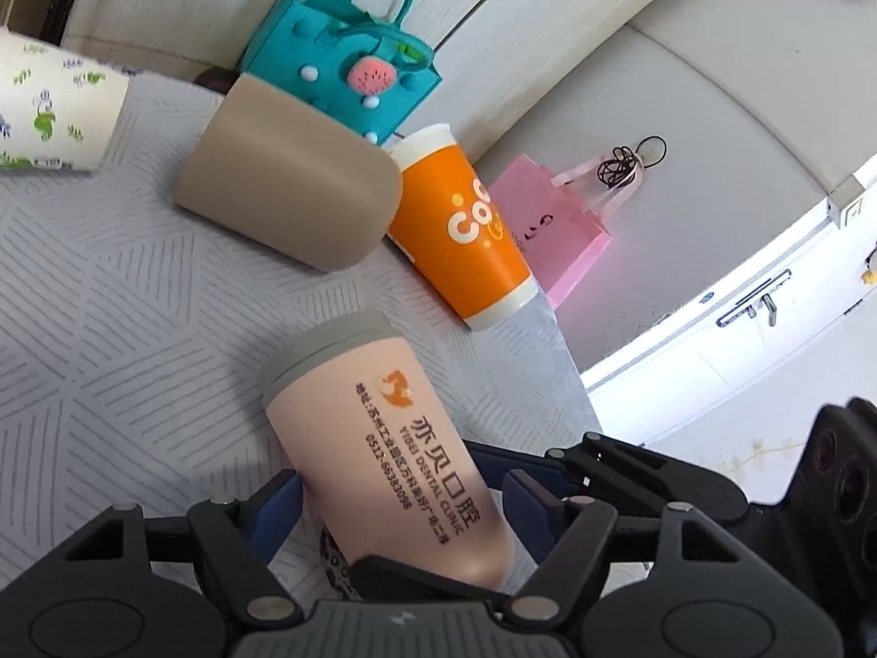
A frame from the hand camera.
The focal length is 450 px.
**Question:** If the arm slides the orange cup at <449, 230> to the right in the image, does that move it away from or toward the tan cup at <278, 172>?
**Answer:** Away from

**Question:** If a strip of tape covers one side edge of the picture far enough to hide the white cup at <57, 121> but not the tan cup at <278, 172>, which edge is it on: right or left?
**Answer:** Left

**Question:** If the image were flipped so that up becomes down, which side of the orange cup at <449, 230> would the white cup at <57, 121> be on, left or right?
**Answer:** Left

